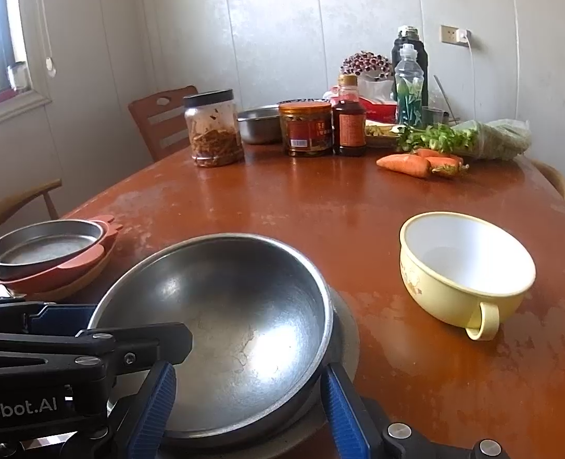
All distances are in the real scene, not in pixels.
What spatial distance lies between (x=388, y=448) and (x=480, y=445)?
0.027m

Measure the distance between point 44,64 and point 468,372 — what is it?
4.709 ft

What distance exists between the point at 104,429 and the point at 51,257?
302 millimetres

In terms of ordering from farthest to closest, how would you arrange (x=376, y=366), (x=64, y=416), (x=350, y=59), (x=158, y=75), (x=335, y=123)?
(x=158, y=75) → (x=350, y=59) → (x=335, y=123) → (x=376, y=366) → (x=64, y=416)

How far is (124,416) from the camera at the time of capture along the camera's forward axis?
2.79 inches

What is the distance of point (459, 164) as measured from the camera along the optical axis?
45.7 cm

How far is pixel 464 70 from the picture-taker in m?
0.990

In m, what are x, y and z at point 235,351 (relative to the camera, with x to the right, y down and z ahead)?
(-0.024, 0.063, 0.158)

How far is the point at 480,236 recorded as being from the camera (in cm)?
24.8

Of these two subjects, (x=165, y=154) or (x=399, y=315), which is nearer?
(x=399, y=315)

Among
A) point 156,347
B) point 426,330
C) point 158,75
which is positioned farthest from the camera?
point 158,75

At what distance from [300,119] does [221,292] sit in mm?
449

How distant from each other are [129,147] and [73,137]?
0.328 meters

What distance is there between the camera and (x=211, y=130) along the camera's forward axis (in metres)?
0.548

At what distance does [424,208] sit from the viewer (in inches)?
14.99

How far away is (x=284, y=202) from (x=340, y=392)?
32.8cm

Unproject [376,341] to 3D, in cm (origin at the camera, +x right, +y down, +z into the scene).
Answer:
(6.5, 7.3, 20.2)

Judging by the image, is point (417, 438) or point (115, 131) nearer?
point (417, 438)

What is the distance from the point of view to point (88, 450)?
0.053 metres

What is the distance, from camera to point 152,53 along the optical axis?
1.386 metres

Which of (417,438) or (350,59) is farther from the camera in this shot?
(350,59)

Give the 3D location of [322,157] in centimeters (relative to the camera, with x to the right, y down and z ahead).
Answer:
(7.3, -13.2, 57.7)

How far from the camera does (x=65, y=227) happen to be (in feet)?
1.098
